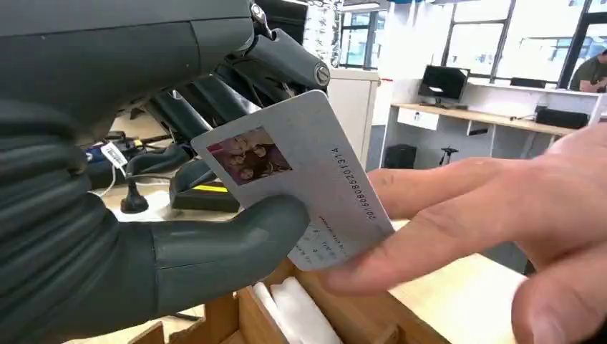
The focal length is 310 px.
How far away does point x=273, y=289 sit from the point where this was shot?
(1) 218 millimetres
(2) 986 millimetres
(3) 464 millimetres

1

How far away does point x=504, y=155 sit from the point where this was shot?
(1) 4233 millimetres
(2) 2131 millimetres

2

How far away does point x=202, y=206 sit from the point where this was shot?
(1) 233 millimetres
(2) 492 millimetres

2

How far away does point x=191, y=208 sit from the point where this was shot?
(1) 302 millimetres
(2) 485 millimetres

2

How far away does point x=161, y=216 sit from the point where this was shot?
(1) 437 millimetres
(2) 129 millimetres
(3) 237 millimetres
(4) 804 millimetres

1

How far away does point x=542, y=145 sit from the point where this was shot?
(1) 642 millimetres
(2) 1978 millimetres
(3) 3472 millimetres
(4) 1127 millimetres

2

